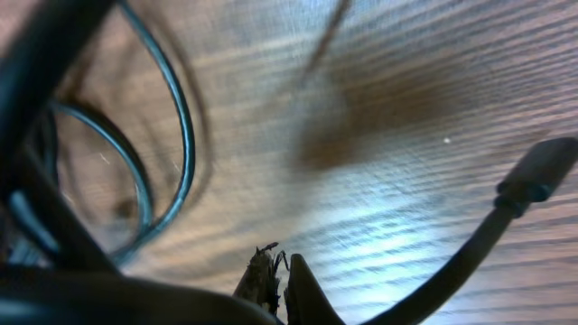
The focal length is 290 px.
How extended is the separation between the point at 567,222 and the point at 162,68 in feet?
0.550

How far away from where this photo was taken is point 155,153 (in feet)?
0.462

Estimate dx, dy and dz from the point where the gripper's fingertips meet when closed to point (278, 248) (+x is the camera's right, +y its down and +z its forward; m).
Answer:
(-0.004, 0.008, 0.047)

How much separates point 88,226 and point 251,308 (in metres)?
0.155

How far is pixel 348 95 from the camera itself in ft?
0.360

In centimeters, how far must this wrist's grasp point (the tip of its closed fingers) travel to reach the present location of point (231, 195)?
5.4

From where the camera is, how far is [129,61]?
0.127 metres

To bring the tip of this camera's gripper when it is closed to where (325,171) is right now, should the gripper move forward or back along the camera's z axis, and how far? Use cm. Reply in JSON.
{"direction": "forward", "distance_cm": 2.7}

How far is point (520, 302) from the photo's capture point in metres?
0.121

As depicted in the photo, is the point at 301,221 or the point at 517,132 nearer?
the point at 517,132

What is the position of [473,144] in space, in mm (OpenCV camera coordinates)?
(67, -6, 105)

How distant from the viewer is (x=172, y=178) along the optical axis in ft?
0.471

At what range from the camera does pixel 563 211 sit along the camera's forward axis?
10.5 cm

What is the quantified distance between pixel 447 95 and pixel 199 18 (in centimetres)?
9.7

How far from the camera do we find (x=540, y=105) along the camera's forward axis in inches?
3.76

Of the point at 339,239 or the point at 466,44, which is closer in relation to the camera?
the point at 466,44

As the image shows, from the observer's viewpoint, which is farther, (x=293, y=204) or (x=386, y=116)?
(x=293, y=204)

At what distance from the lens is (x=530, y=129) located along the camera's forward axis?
9.9cm

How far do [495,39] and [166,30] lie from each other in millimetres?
119

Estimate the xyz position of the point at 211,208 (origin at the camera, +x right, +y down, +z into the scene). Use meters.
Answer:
(-0.037, 0.024, 0.144)

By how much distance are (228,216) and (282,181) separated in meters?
0.034

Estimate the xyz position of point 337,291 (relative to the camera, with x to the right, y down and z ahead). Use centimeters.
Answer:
(2.5, 6.3, 14.2)

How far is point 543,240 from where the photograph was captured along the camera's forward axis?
110 millimetres

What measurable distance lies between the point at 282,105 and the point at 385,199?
0.187 feet

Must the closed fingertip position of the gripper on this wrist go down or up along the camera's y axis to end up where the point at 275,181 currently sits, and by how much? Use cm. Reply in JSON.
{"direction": "up", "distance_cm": 2.6}
